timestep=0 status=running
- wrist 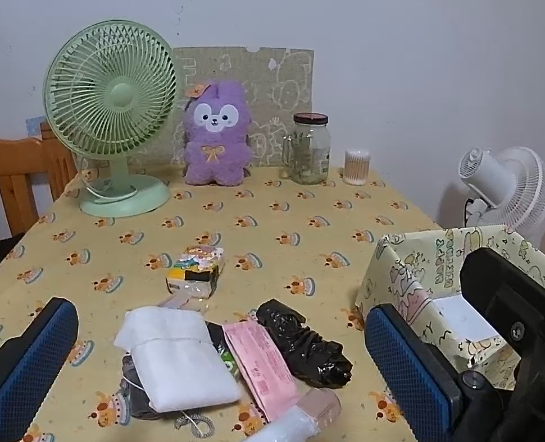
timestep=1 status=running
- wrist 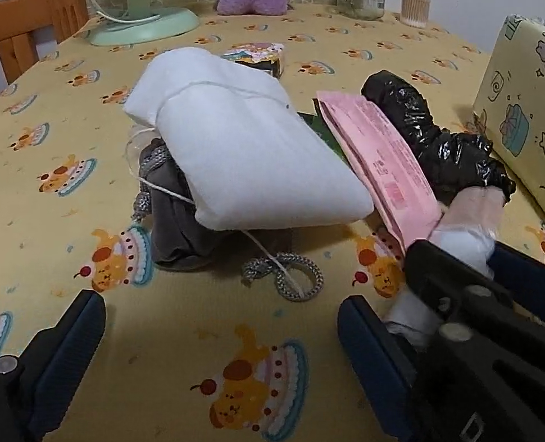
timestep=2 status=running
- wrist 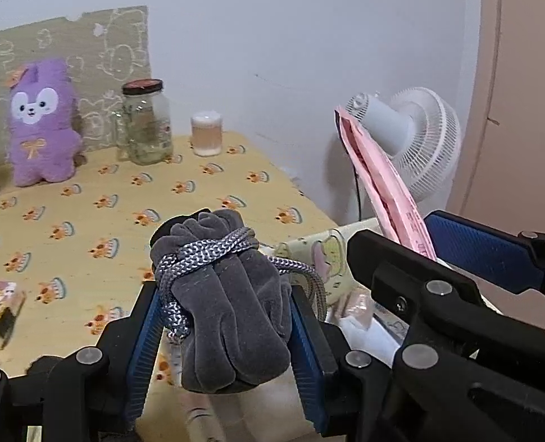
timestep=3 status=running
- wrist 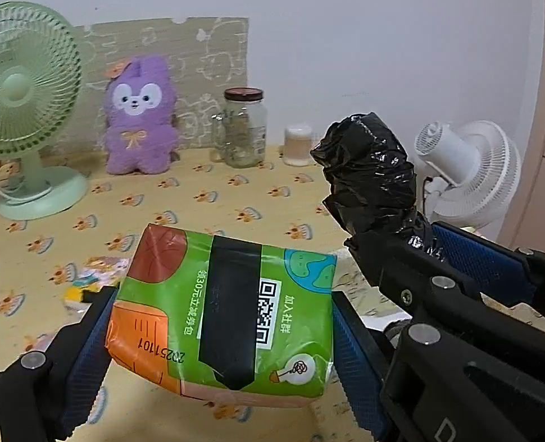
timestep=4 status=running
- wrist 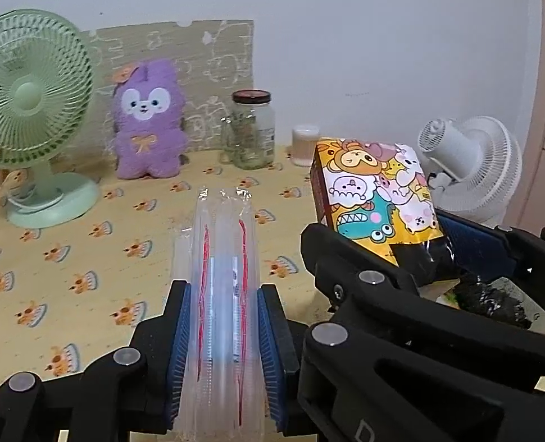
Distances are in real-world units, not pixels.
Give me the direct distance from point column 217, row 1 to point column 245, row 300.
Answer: 25.5 inches
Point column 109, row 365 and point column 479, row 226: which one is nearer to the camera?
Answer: Point column 109, row 365
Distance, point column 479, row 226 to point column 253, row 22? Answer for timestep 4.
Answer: 25.3 inches
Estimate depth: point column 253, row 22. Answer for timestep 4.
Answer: 24.1 inches
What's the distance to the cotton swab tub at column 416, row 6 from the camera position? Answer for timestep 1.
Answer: 19.7 inches
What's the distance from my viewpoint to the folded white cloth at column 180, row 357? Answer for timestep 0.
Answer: 9.1 inches
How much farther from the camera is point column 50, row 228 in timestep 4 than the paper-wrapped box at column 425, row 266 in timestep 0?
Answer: 4.1 inches
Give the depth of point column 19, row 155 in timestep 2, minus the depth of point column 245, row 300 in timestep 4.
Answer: 13.4 inches
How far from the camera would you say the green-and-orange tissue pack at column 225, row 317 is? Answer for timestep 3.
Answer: 4.1 inches
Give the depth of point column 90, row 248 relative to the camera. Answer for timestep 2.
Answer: 14.6 inches
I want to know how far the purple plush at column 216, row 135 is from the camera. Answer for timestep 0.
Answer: 25.7 inches
